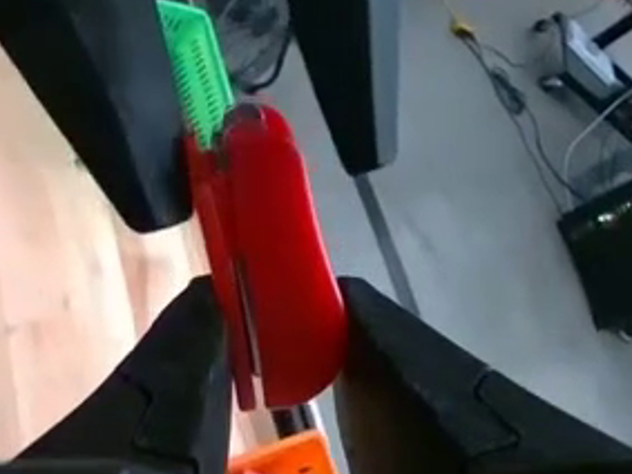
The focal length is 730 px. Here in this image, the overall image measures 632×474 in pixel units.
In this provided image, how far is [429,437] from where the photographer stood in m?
0.069

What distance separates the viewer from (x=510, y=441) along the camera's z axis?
65mm

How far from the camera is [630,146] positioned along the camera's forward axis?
127.07 inches

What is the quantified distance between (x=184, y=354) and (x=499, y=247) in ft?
8.441

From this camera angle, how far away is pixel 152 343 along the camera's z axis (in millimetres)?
82

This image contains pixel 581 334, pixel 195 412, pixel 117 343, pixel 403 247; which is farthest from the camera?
pixel 581 334

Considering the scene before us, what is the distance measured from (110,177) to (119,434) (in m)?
0.031

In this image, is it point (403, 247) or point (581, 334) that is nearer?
point (403, 247)

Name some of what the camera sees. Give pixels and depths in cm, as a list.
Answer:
- red stapler [269,247]: 9.2 cm

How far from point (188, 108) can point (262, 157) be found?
509mm

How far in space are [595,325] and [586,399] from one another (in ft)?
1.178

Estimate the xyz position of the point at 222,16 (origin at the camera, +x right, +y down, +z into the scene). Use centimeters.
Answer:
(-22.4, -52.3, 167.8)

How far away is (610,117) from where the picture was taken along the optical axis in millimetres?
3366

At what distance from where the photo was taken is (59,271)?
45.8 centimetres

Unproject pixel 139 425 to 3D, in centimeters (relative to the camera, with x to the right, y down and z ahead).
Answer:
(-1.6, 1.7, 6.4)

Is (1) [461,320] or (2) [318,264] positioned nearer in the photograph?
(2) [318,264]

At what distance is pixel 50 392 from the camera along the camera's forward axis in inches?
16.55

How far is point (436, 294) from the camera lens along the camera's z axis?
7.286ft
